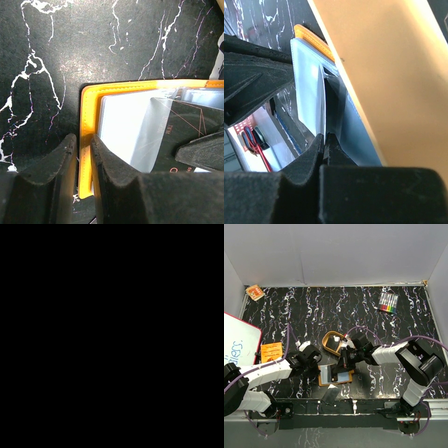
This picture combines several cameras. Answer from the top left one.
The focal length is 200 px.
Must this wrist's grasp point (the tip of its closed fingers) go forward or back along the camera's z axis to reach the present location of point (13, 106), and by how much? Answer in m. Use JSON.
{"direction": "back", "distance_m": 0.031}

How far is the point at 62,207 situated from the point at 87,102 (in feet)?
0.241

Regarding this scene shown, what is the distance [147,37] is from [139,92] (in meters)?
0.037

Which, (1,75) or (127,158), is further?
(127,158)

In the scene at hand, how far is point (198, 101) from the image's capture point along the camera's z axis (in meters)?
0.172

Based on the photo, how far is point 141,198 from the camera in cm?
3.5

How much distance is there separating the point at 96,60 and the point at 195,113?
8.5 centimetres

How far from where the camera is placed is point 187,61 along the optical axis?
161 millimetres

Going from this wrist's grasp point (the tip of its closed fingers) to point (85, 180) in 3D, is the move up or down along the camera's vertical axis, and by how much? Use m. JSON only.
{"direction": "down", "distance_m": 0.040}

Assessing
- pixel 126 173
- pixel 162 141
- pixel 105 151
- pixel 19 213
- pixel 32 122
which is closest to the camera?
pixel 19 213

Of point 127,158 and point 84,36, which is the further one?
point 127,158

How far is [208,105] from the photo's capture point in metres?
0.177

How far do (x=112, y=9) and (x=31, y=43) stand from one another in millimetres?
51

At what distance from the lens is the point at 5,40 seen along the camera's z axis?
0.328 feet

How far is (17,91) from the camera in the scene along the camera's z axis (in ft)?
0.375

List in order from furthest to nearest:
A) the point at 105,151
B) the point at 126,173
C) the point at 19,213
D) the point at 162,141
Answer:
the point at 162,141
the point at 105,151
the point at 126,173
the point at 19,213

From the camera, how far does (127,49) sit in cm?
13.5

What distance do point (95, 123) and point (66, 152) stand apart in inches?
1.94

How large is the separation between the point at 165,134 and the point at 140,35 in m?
0.082

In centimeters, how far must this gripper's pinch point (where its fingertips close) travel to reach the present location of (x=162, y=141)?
6.9

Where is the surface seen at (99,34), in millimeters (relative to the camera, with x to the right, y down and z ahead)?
(-8, -46, 121)

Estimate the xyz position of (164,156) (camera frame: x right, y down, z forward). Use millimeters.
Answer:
(44, 38, 178)

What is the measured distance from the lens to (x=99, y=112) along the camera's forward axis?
0.145 metres

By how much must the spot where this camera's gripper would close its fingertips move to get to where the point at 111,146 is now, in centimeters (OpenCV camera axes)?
(2.1, 0.8, 1.1)

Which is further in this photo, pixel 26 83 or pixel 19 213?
pixel 26 83

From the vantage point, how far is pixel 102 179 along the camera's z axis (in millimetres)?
71

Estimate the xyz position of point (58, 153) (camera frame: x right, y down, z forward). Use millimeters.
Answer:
(-27, 21, 99)
